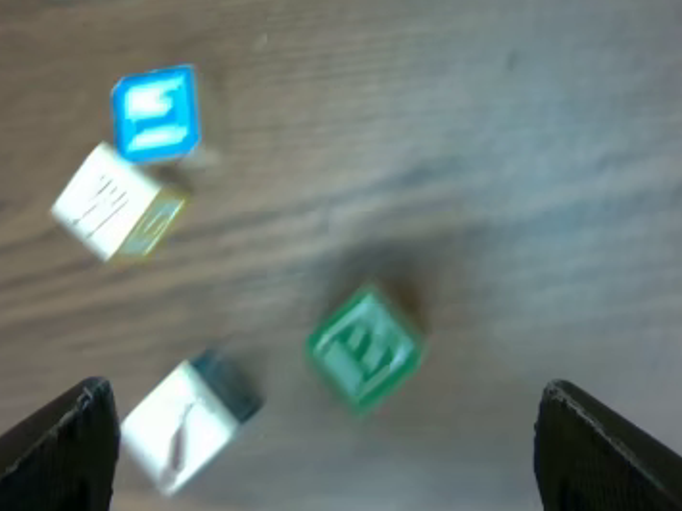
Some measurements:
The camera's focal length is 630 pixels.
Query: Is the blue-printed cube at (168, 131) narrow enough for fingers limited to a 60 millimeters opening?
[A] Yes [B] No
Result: [A] Yes
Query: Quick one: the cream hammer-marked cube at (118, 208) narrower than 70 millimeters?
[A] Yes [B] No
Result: [A] Yes
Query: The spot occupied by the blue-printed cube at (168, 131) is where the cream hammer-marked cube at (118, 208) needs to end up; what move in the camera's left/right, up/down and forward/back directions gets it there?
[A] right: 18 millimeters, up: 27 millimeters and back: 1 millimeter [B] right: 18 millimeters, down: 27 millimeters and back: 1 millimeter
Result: [A] right: 18 millimeters, up: 27 millimeters and back: 1 millimeter
